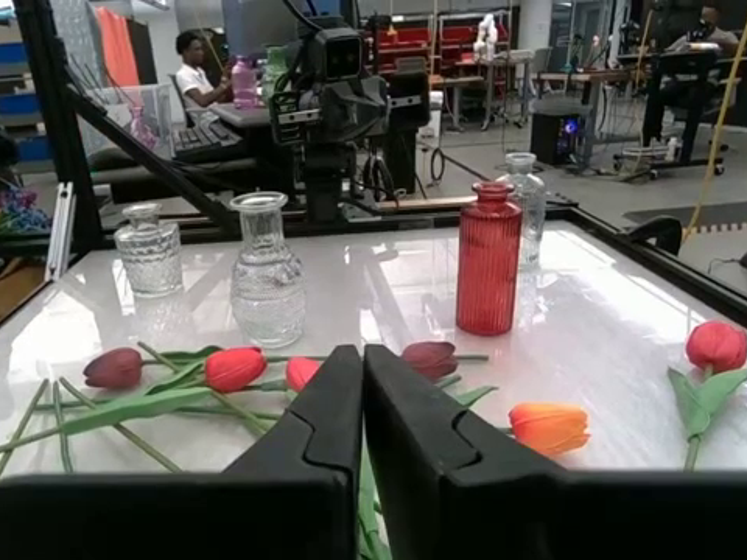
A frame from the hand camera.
Gust hitting the red vase on its outward-facing side: would it move left or right in the photo? left
For a loop over y counting down from height-1 in top-left-origin pixel coordinates, which is reached first, the flower seen at (x=547, y=422) or the red vase? the flower
To keep clear of the red vase, which way should the gripper head, left or right, from the camera's view? left
